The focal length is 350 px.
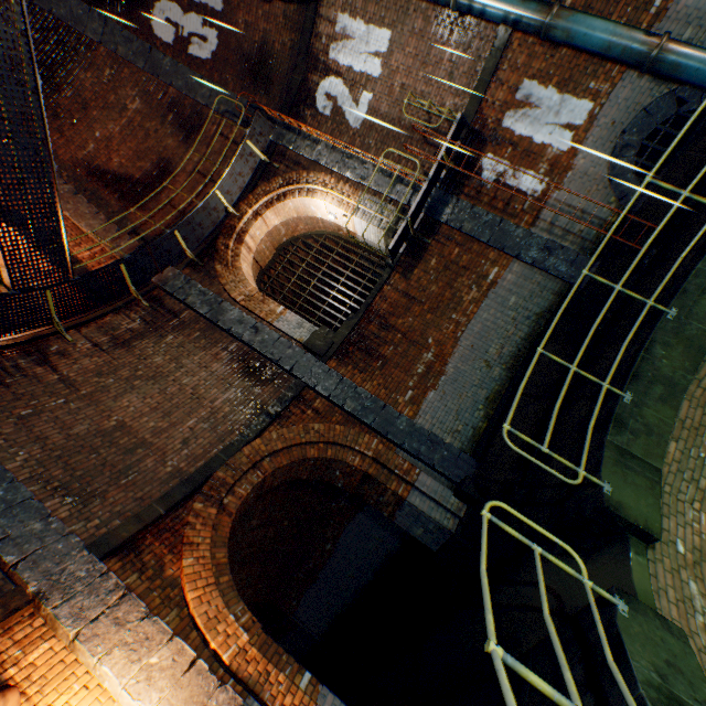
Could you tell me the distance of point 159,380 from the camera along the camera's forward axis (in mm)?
7699

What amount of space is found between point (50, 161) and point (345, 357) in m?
6.77

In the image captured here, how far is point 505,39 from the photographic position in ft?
24.9

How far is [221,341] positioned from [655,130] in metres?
10.4

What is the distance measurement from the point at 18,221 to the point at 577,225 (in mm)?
11404

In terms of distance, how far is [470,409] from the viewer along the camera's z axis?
27.3 feet

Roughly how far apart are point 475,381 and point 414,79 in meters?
7.61

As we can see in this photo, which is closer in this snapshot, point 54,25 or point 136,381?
point 136,381

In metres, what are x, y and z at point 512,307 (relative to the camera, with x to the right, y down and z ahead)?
(3.97, -1.14, 8.78)

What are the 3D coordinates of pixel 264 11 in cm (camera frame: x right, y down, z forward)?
(-243, -933, 965)

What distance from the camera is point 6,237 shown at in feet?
20.6

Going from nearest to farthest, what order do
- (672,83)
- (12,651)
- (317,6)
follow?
(12,651) → (672,83) → (317,6)

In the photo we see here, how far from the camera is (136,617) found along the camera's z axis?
13.7ft

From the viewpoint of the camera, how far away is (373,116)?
943 centimetres

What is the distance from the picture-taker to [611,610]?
303 centimetres

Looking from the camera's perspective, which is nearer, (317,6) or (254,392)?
(254,392)

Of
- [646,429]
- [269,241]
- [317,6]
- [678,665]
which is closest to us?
[678,665]

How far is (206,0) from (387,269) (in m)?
9.04

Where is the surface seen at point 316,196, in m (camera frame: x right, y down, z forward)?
(-1.07, -4.51, 10.20)

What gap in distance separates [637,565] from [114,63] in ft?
52.1

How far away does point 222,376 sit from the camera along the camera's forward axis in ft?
26.8

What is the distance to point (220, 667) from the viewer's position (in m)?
4.29
